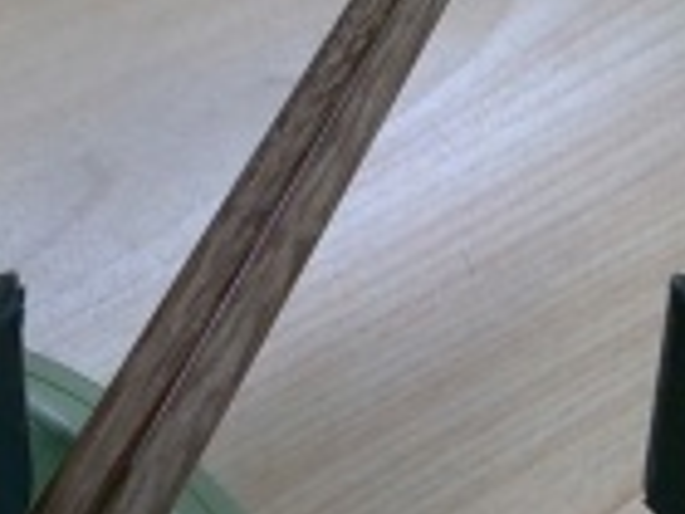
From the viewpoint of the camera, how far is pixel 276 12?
0.213 meters

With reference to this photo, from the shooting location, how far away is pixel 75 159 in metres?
0.193

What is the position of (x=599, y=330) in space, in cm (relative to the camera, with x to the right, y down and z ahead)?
(4.7, 1.4, 20.0)

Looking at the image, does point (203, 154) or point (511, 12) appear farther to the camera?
point (511, 12)

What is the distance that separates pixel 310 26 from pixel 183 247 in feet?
0.177

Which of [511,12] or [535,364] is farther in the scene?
[511,12]

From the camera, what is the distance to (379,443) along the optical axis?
184 mm

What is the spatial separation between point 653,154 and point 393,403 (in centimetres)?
7.5

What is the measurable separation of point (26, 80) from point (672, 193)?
0.126 meters

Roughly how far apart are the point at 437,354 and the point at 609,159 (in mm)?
55

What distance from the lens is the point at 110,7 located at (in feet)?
0.676

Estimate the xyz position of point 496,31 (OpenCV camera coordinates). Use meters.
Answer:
(0.031, -0.045, 0.221)

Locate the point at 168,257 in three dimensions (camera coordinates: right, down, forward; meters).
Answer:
(-0.031, 0.000, 0.189)

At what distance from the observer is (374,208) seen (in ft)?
0.658

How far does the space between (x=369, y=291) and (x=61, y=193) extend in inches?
2.31

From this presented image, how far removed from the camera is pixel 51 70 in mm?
198

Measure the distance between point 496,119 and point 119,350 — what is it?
0.087 metres

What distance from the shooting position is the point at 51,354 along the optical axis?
0.178 meters

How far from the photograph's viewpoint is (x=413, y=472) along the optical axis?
18.3 centimetres

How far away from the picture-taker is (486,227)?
20.3 cm
